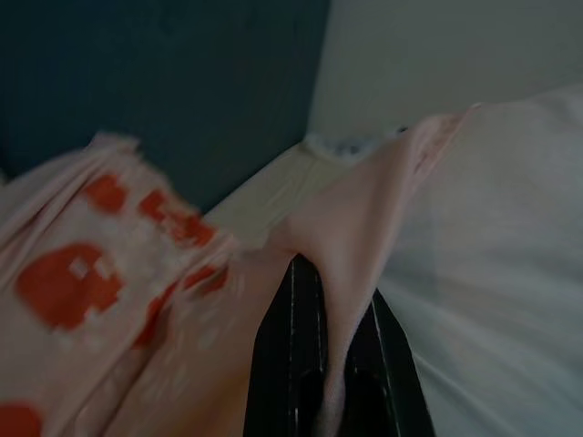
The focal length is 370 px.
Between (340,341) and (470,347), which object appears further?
(470,347)

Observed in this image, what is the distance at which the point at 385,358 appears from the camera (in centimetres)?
6.8

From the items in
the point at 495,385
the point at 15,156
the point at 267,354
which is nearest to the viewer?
the point at 267,354

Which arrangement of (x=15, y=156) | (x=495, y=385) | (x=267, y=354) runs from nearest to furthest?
(x=267, y=354)
(x=495, y=385)
(x=15, y=156)

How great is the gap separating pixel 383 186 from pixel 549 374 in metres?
0.07

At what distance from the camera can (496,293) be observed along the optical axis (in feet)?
0.37

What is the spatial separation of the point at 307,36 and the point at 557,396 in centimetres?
85.3

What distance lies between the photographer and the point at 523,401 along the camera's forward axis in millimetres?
98

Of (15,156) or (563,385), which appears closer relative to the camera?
(563,385)

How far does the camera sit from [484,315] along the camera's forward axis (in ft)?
0.36

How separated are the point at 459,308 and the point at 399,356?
0.05 m

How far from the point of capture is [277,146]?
90.1 centimetres

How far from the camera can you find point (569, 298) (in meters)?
0.12

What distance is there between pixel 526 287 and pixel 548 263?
0.01m

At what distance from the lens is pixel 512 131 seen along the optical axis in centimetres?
13.9

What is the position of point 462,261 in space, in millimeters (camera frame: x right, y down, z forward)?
(52, 14, 115)

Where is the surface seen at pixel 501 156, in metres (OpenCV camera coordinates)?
(0.074, -0.022, 0.132)

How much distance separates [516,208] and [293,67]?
30.30 inches

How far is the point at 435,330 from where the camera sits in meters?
0.10

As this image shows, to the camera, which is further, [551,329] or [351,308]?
[551,329]

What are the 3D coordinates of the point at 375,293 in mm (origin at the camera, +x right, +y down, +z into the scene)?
(17, 16, 78)

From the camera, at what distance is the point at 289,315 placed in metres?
0.07

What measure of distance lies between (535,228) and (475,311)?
39mm
